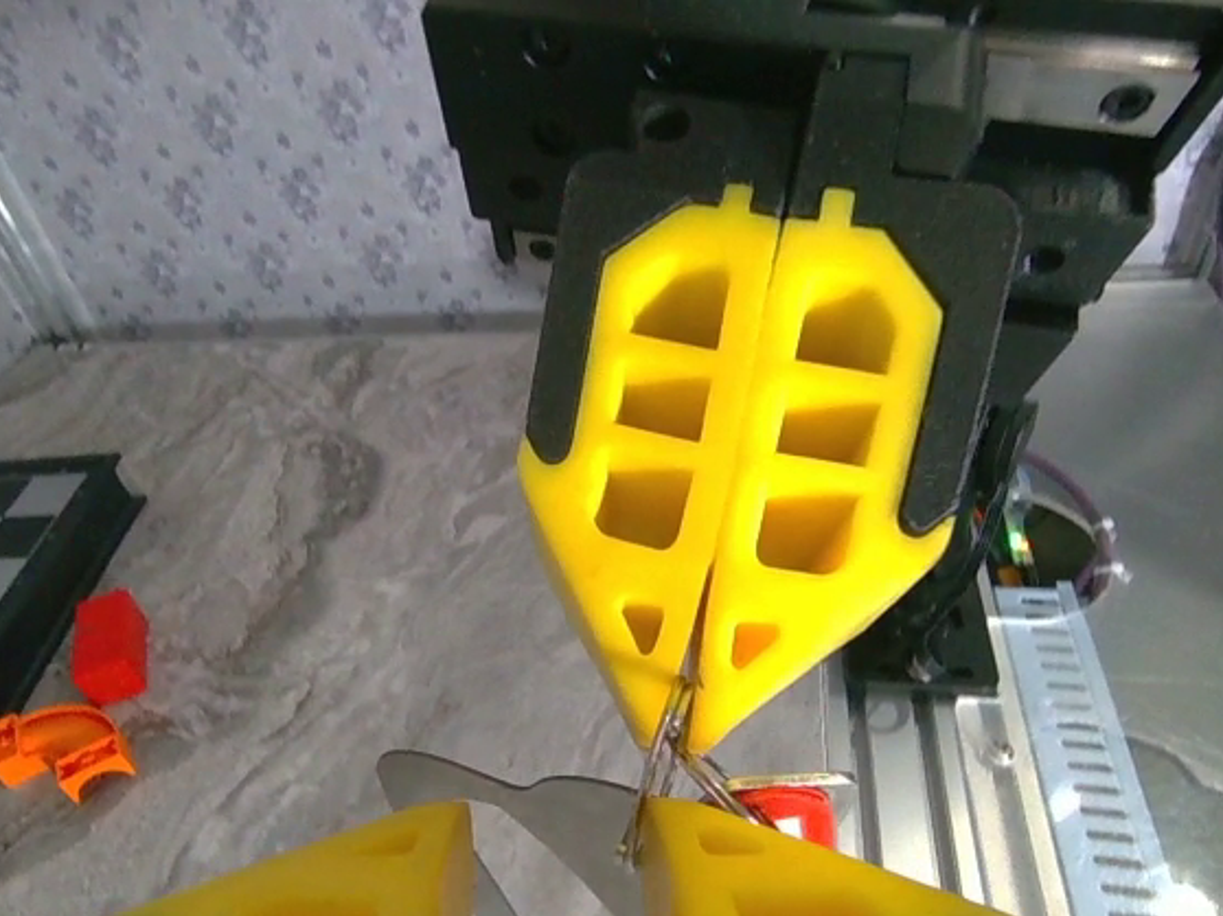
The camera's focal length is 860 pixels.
[INFO] distance camera to the red block located at (108, 636): 48.1 centimetres
[INFO] the red block located at (108, 636) long side: 6.5 centimetres
